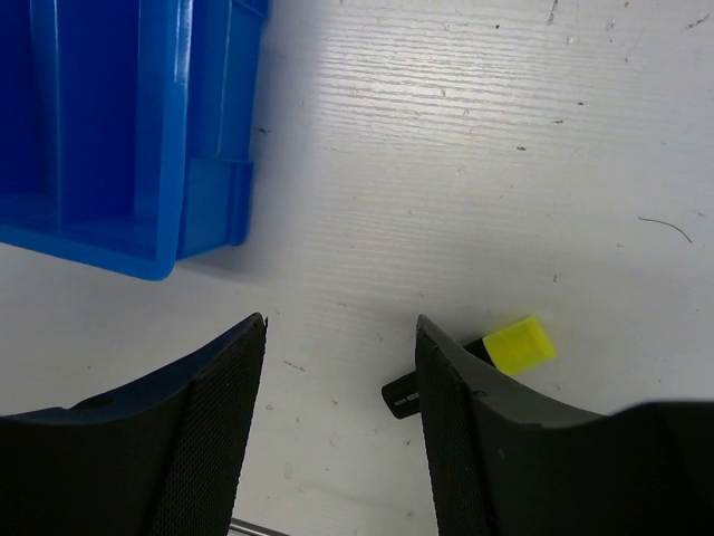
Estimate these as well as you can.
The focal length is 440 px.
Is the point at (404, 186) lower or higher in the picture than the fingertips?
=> Higher.
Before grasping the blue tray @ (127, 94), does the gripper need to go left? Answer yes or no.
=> Yes.
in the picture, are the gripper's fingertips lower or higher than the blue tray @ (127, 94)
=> Lower.
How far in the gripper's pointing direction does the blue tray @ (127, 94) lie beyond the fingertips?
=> Approx. 17.6 centimeters.
